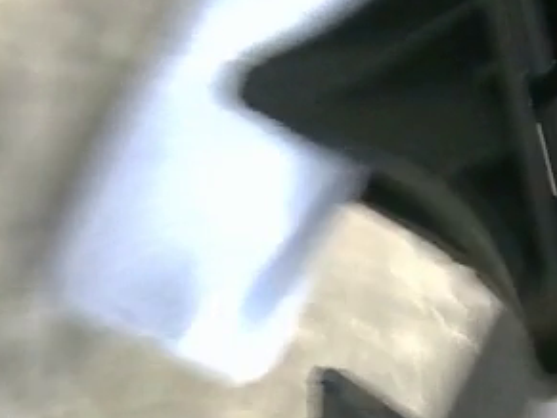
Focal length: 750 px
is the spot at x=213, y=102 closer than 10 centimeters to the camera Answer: no
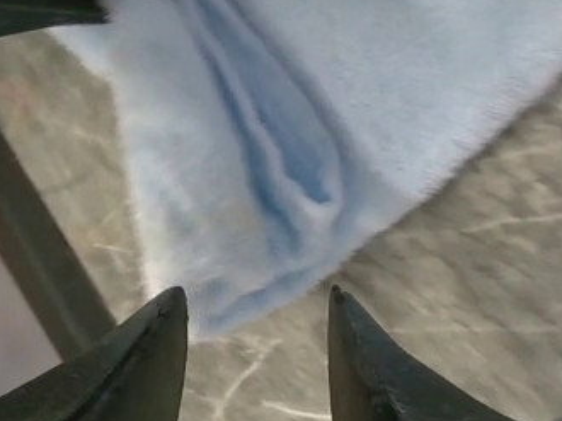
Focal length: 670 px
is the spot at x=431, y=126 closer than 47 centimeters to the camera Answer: yes
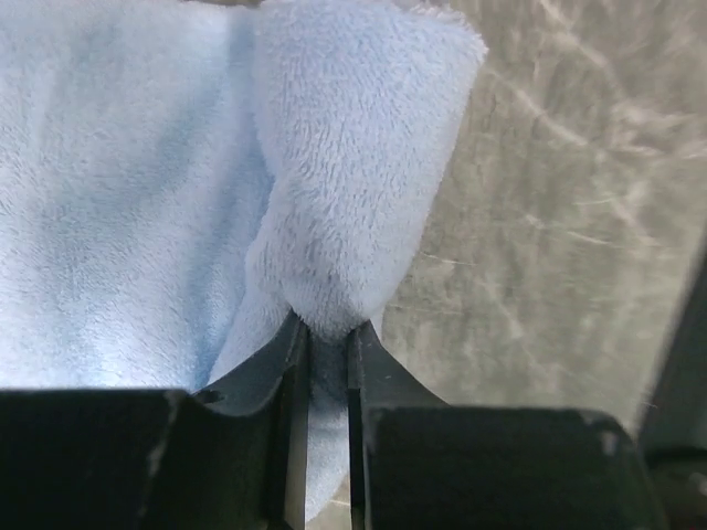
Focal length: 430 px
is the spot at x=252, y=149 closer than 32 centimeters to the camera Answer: yes
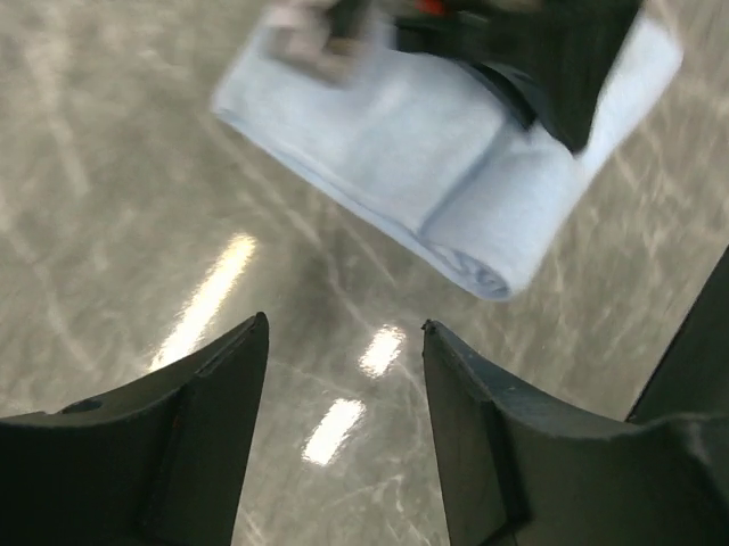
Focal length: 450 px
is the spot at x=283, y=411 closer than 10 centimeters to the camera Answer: no
